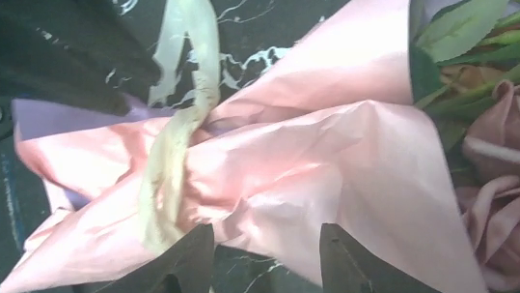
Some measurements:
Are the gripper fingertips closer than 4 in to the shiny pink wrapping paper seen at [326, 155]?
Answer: Yes.
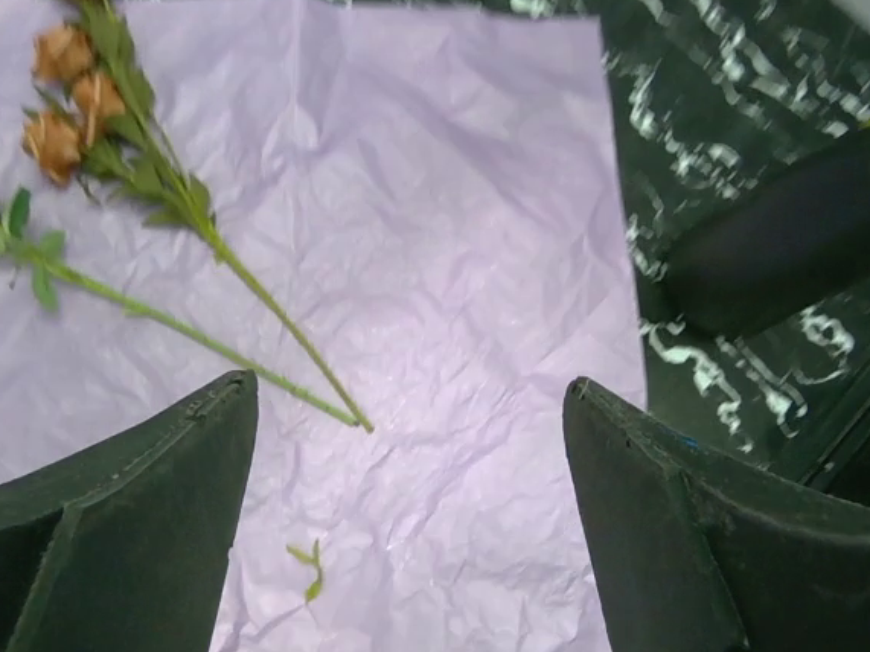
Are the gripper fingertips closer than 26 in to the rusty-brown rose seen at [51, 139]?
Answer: Yes.
